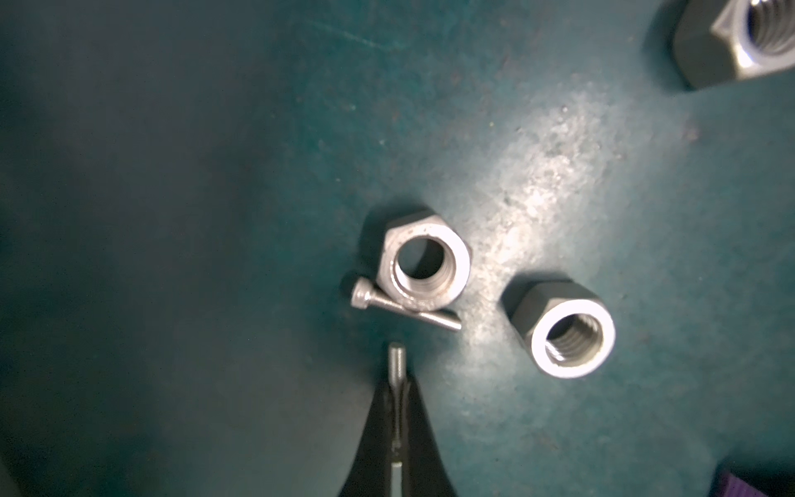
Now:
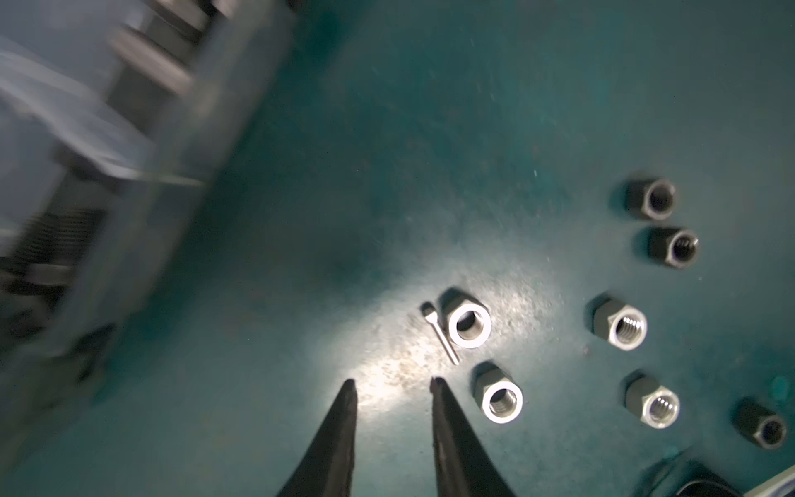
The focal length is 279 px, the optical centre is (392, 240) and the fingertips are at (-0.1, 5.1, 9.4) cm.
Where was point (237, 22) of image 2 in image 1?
out of view
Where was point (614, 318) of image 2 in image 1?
[729, 18]
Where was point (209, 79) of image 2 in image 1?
out of view
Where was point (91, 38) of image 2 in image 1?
out of view
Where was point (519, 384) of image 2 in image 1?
[590, 287]
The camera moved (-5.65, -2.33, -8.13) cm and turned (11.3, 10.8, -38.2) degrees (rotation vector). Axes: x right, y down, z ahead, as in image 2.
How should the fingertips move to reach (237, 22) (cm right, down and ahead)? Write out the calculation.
Same point in image 1: out of view, so can't triangulate
Estimated depth ≈ 9.6 cm
Right of the camera ≈ -5.4 cm
Down from the camera ≈ -7.0 cm
Offset = (right, down, depth) - fingertips = (-5.4, -7.0, 9.6) - (-0.1, 5.1, 9.4) = (-5.3, -12.1, 0.2) cm
Between the fingers? no
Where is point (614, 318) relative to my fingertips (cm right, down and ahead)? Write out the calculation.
Same point in image 1: (729, 18)
Lens distortion: small
Without the rotation = (729, 18) rotated by (-11.3, -10.8, 38.2) degrees = (645, 298)
Parallax in x = 645 - 614 = 31 px
Pixels from centre = 645 - 392 = 253 px
Depth = (focal length × move right - pixels from centre × move ahead) / parallax = (279 × (-5.65) - 253 × (-8.13)) / 31 = (-1576.35 - (-2056.89)) / 31 = 480.54 / 31 = 15.5 cm
Right of the camera ≈ 12.4 cm
Down from the camera ≈ 4.0 cm
Offset = (right, down, depth) - fingertips = (12.4, 4.0, 15.5) - (-0.1, 5.1, 9.4) = (12.5, -1.1, 6.1) cm
Between the fingers? no
